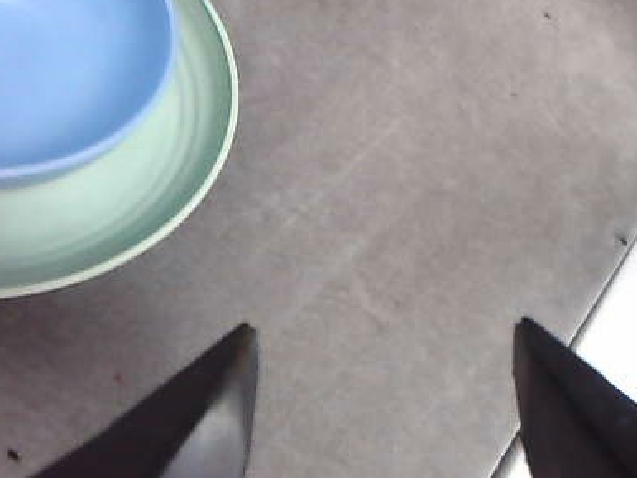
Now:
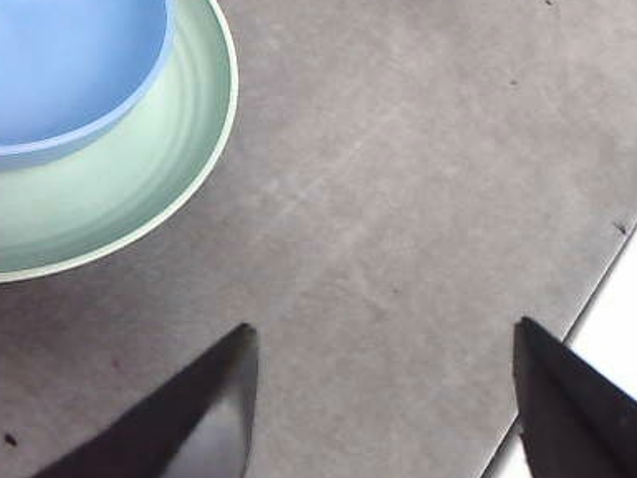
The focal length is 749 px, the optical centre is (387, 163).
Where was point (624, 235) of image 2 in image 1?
[625, 246]
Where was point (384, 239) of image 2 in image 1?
[385, 251]
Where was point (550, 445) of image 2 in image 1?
on the gripper
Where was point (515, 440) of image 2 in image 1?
[516, 452]
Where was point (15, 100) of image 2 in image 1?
[18, 116]
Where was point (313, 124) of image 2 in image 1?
[314, 138]
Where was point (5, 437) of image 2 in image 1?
[8, 452]
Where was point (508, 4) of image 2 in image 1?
[507, 17]
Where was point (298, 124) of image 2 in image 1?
[299, 138]
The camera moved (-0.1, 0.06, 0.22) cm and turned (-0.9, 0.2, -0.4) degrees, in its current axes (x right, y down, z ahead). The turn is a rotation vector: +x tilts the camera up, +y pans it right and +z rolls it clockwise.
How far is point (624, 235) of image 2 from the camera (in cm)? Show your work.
Match in image 1: (625, 246)
Lens distortion: small
With the camera's turn undone = (625, 246) rotated by (0.9, -0.2, 0.4) degrees = (621, 236)
Parallax in x = 621 - 624 = -3 px, too small to triangulate
Depth by eye: about 43.3 cm
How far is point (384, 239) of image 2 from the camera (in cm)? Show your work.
Match in image 1: (385, 251)
Lens distortion: small
With the camera's turn undone = (385, 251) rotated by (0.9, -0.2, 0.4) degrees = (382, 239)
Parallax in x = 382 - 384 = -2 px, too small to triangulate
Depth by eye: about 36.9 cm
